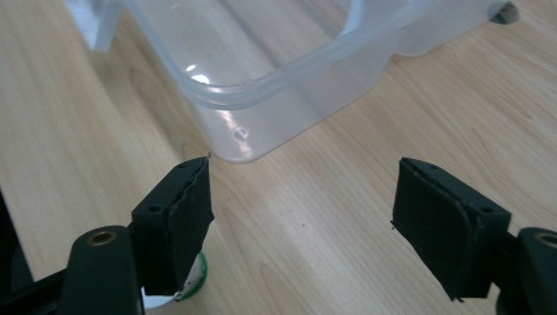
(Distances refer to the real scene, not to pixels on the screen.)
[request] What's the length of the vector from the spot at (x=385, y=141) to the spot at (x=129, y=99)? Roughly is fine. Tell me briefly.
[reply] Just about 0.23 meters.
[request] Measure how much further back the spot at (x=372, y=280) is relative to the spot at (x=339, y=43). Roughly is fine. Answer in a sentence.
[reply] My estimate is 0.04 meters.
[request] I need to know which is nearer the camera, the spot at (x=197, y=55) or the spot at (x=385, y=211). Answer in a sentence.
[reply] The spot at (x=385, y=211) is in front.
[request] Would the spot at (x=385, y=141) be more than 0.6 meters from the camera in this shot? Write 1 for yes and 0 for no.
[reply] 0
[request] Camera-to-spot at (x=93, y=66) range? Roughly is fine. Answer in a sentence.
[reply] It's roughly 0.27 meters from the lens.
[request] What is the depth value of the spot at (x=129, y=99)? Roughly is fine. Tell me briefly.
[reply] 0.25 meters, roughly.
